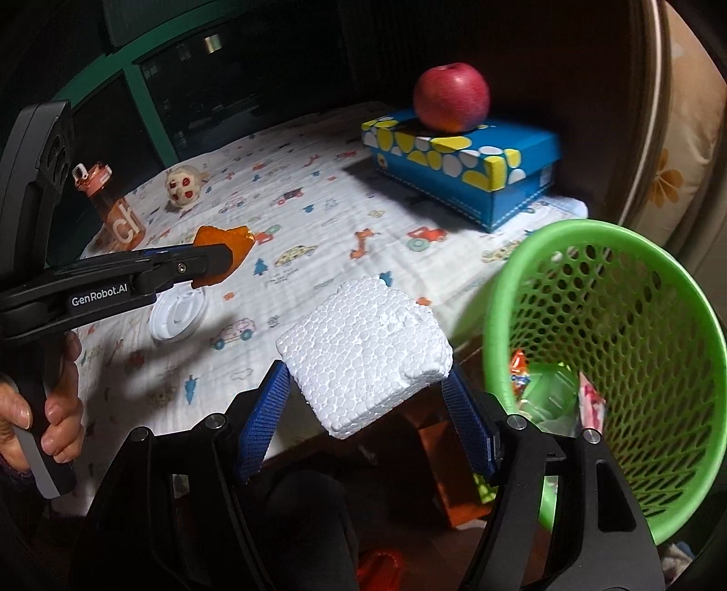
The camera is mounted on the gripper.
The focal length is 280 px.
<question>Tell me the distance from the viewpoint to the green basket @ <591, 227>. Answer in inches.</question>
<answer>7.3 inches</answer>
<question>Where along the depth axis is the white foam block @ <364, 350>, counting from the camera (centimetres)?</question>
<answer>10.9 centimetres</answer>
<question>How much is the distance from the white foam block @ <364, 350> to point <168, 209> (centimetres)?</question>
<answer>65.7 centimetres</answer>
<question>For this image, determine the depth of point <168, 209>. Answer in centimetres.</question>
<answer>51.9 centimetres</answer>
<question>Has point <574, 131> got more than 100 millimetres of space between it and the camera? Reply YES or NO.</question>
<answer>YES</answer>
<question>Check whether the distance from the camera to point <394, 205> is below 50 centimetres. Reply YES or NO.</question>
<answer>YES</answer>
